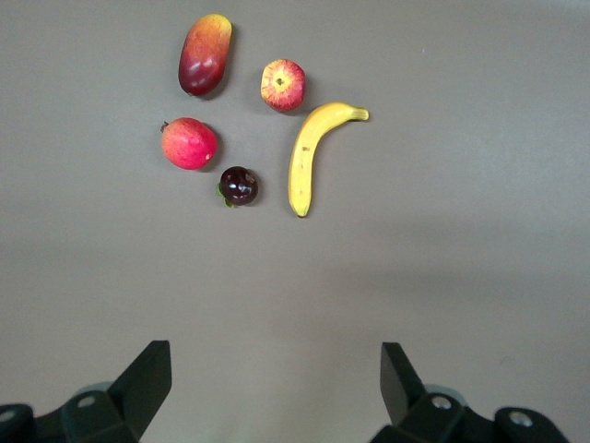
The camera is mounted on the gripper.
(1) What would the camera-frame (x right, y down, z forward) coordinates of the apple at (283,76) be, in metres, if you shifted the origin to the gripper's fingertips?
Solution: (-0.010, -0.272, 0.338)
(2) vector from the fingertips to the banana, camera axes (x right, y down, z forward), in metres?
Solution: (0.056, -0.226, 0.371)
